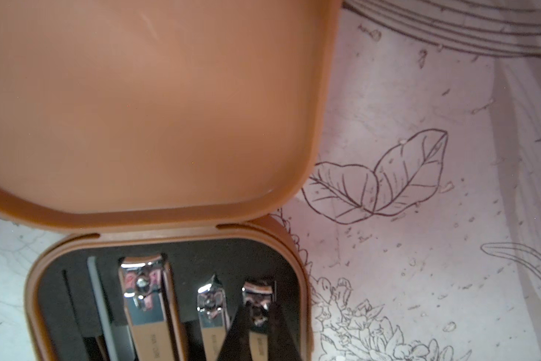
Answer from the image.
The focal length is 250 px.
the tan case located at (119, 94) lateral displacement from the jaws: 4 cm to the left.
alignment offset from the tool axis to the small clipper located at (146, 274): 4 cm to the left and 1 cm up.
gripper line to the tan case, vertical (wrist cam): 8 cm up.
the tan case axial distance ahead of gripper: 1 cm.
